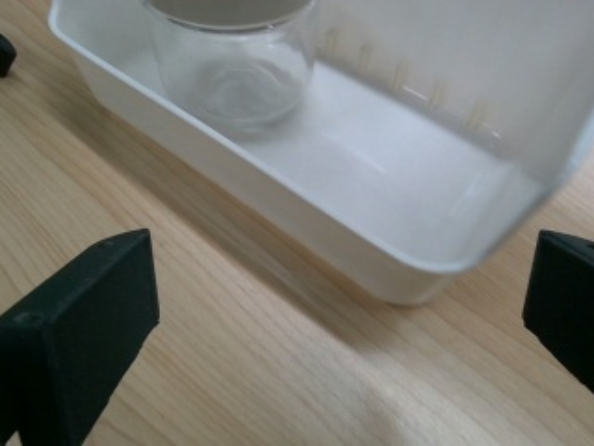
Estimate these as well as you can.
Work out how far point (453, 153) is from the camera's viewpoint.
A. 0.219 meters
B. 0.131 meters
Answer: A
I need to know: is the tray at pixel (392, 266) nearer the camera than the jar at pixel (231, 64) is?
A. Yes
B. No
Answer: A
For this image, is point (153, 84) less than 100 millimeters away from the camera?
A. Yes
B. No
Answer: B
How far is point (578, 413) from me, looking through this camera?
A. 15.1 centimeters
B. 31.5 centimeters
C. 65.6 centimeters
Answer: A
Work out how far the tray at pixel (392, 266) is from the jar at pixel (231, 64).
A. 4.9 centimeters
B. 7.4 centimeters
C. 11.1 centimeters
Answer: C
